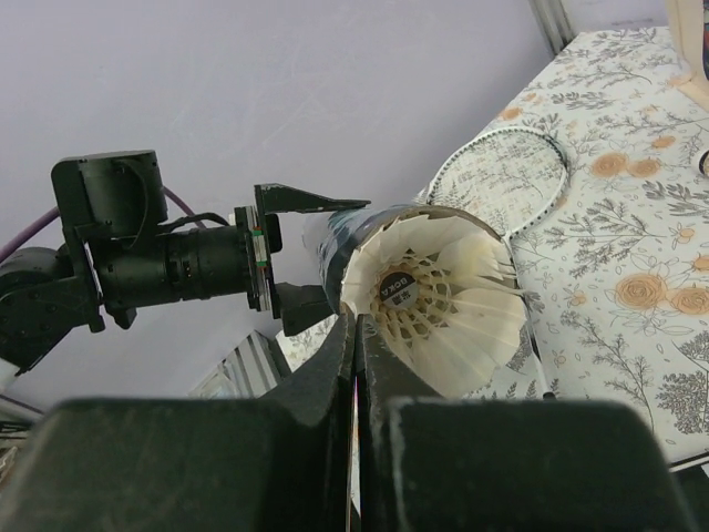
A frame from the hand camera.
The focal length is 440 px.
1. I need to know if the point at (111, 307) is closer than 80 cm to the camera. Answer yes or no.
yes
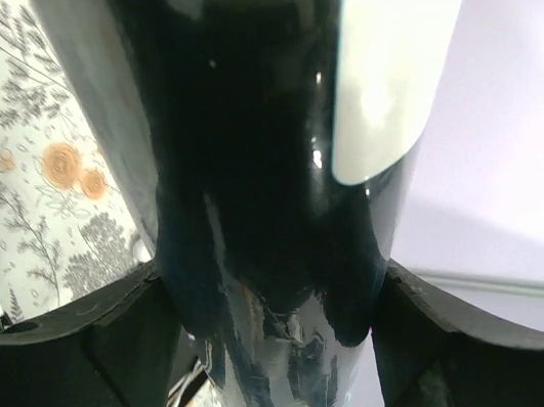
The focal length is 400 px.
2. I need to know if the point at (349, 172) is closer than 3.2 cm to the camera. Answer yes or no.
no
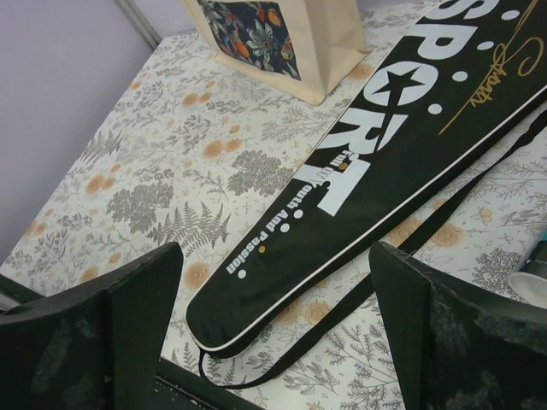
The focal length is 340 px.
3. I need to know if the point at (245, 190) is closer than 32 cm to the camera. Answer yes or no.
no
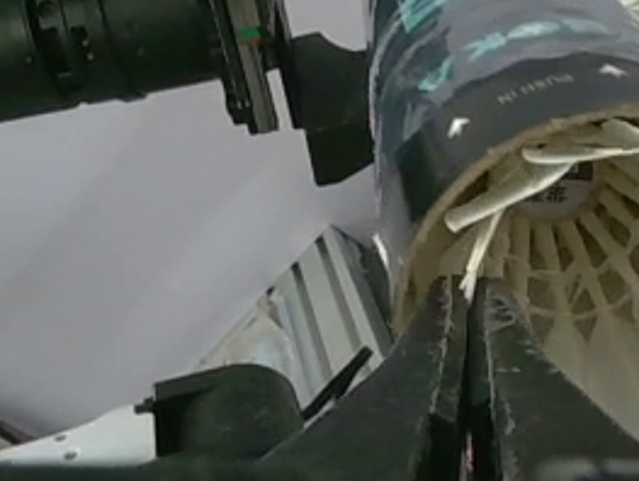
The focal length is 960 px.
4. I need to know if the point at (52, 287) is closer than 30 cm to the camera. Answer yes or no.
no
